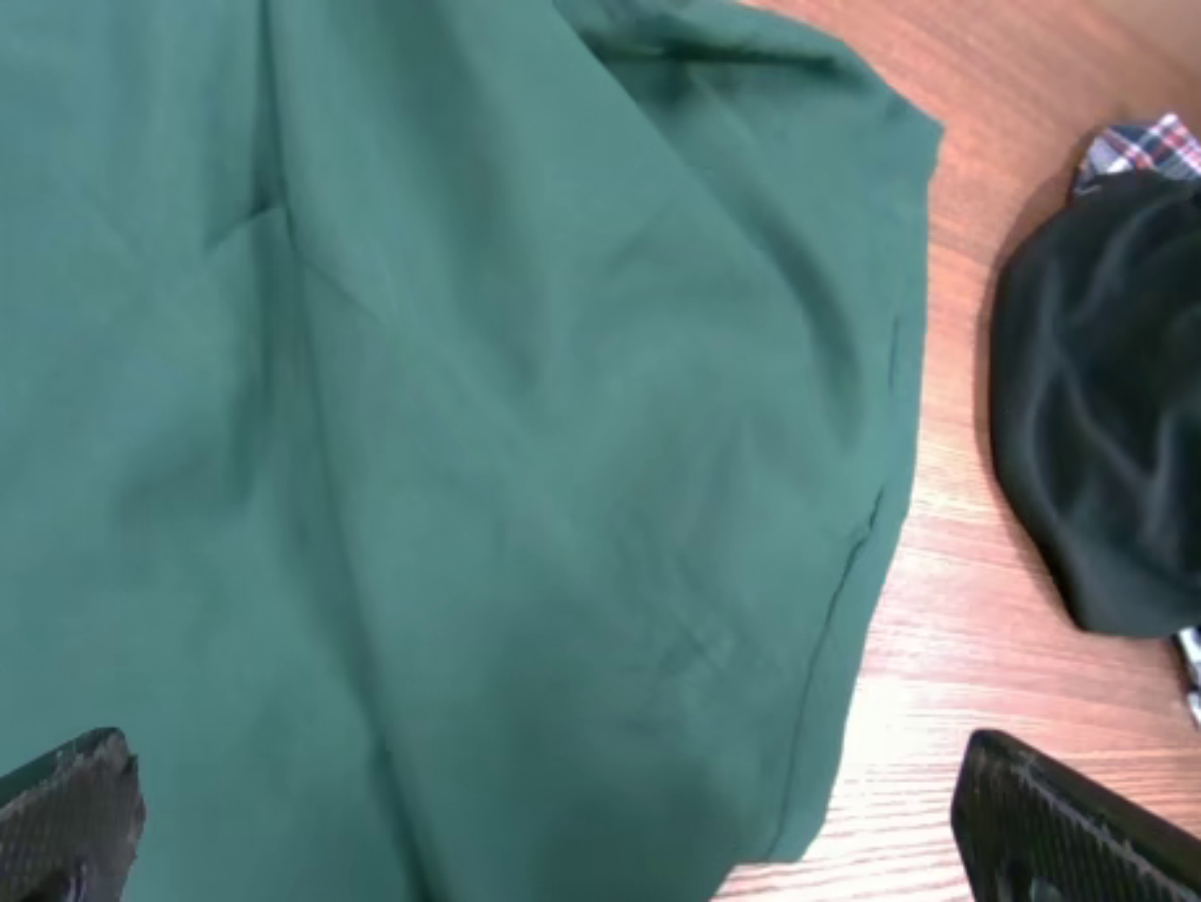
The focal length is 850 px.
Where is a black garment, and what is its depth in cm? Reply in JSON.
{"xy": [1191, 460], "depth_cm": 43.6}
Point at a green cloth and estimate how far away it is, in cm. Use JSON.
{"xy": [334, 334], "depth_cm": 25.4}
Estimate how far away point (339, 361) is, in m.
0.26
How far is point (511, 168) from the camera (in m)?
0.27
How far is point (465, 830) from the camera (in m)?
0.27
